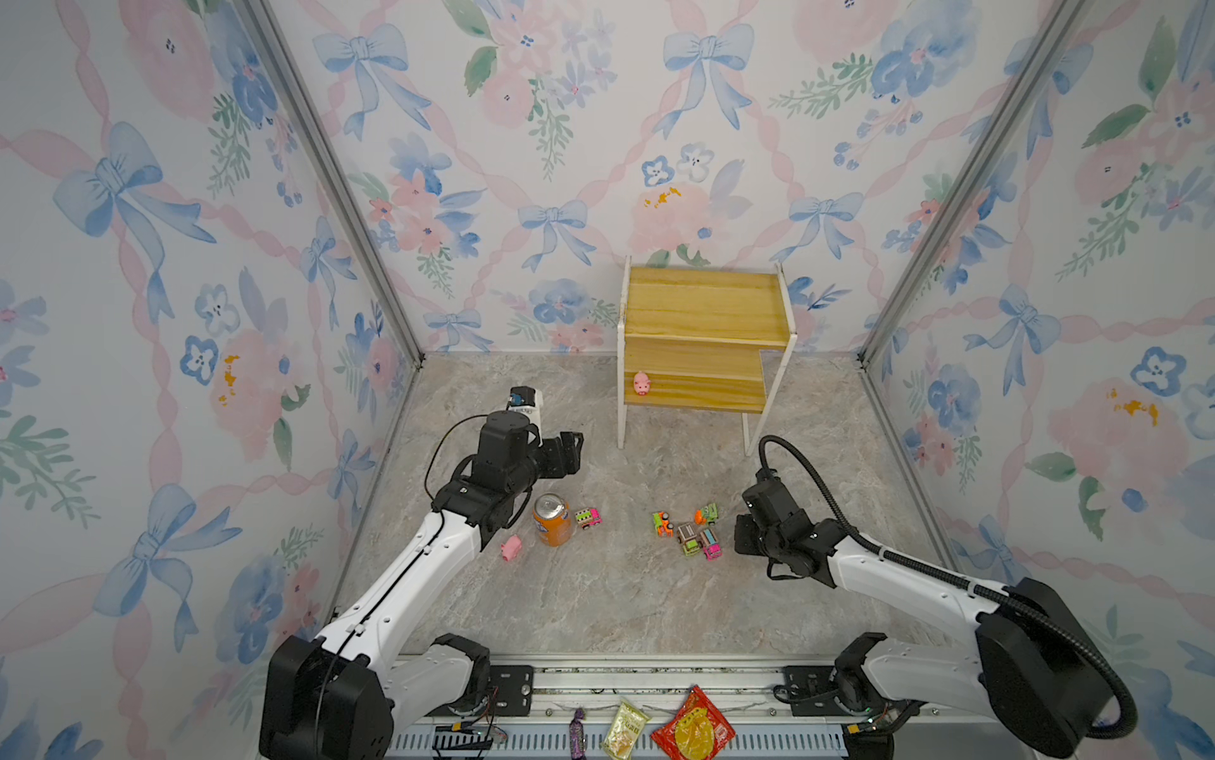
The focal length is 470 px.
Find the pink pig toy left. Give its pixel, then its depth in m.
(513, 545), 0.901 m
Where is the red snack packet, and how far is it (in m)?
(695, 720), 0.717 m
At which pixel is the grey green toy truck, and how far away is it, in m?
(690, 539), 0.888 m
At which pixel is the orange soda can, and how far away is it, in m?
(551, 519), 0.836 m
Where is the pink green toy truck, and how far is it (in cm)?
(586, 517), 91.7 cm
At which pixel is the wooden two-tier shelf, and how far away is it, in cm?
(719, 340), 79.7 cm
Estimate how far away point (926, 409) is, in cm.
104.9
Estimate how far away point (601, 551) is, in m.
0.91
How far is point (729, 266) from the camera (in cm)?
107.5
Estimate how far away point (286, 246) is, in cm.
78.2
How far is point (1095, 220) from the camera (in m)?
0.68
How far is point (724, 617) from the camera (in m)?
0.83
